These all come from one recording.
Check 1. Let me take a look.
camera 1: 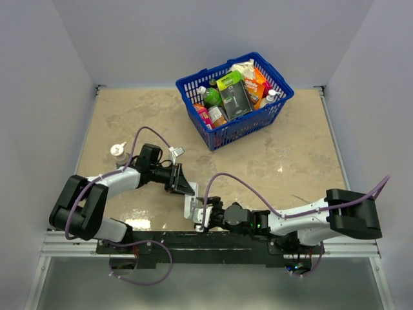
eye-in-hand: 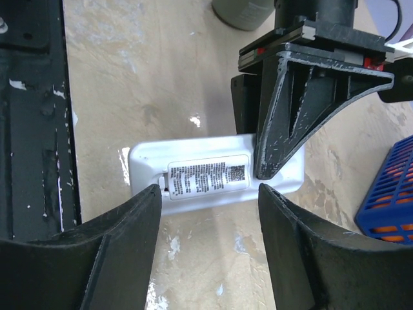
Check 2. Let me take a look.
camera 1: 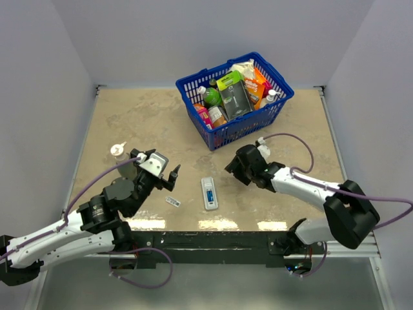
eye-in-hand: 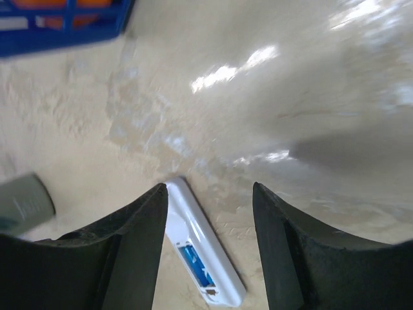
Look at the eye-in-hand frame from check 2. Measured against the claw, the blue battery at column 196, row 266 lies left.
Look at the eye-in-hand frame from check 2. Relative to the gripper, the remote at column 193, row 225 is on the left.
